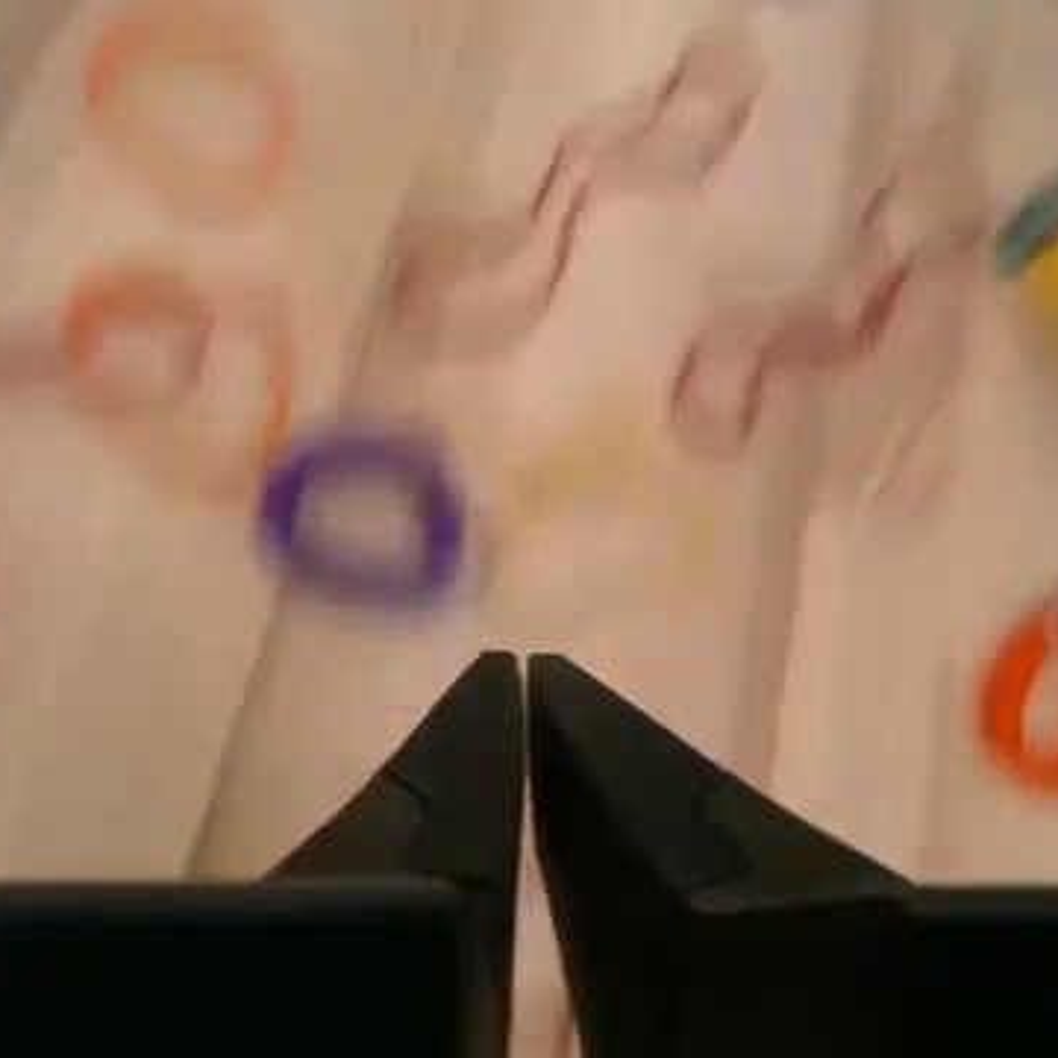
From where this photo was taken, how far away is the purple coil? 251mm
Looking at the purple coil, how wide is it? 53mm
